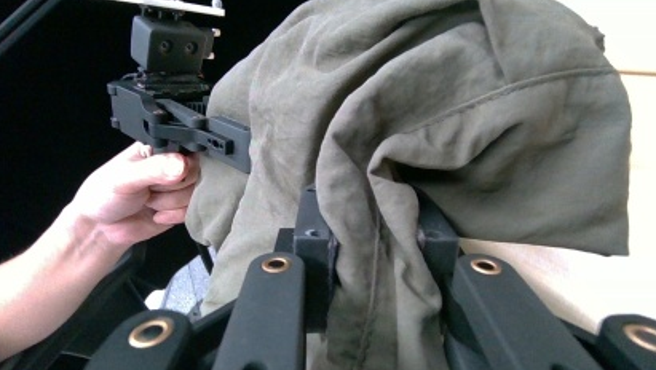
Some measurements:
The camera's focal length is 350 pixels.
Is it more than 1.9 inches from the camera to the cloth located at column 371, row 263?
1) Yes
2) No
1) Yes
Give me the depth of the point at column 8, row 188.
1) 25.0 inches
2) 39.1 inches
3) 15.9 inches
2) 39.1 inches
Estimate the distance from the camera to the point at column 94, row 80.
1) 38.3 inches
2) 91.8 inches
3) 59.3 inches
1) 38.3 inches
